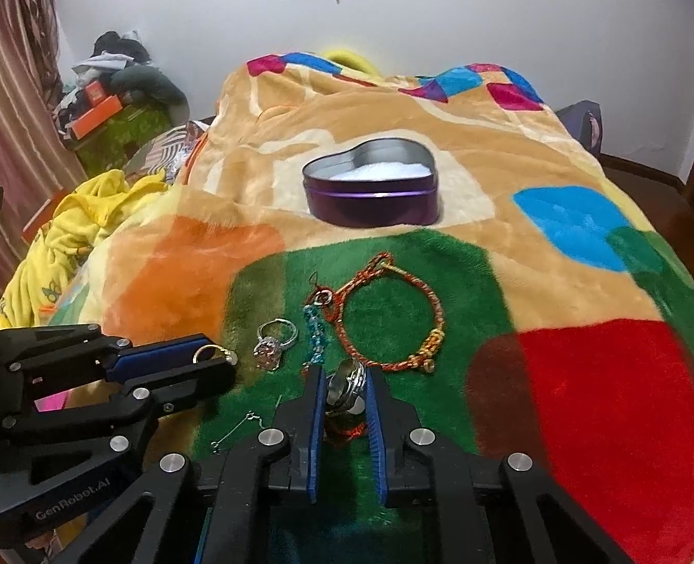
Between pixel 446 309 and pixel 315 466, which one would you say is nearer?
pixel 315 466

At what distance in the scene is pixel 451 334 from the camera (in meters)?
0.141

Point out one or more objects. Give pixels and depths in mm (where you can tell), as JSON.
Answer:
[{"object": "blue bead earring", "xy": [315, 332], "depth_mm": 157}, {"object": "silver-and-gold ring", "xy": [348, 383]}, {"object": "red braided bracelet", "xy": [386, 318]}]

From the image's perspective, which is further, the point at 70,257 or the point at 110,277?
the point at 70,257

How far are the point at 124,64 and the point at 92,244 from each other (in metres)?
1.394

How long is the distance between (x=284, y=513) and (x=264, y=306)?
0.363 ft

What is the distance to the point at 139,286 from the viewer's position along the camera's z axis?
165mm

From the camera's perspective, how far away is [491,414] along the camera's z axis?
0.112 m

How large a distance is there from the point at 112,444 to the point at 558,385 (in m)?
0.172

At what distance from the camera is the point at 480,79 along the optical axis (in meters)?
0.576

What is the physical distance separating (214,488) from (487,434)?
10.1 centimetres

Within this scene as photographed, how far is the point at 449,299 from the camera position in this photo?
0.153 meters

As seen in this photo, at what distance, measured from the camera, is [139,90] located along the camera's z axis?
120.0cm

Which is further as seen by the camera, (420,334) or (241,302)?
(241,302)

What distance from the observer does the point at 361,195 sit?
197 mm

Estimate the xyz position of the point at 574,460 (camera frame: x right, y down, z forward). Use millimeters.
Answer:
(91, 69, 88)

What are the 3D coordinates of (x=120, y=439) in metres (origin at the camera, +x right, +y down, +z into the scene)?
(-0.075, 0.051, 0.076)

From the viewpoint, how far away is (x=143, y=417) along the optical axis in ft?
0.298
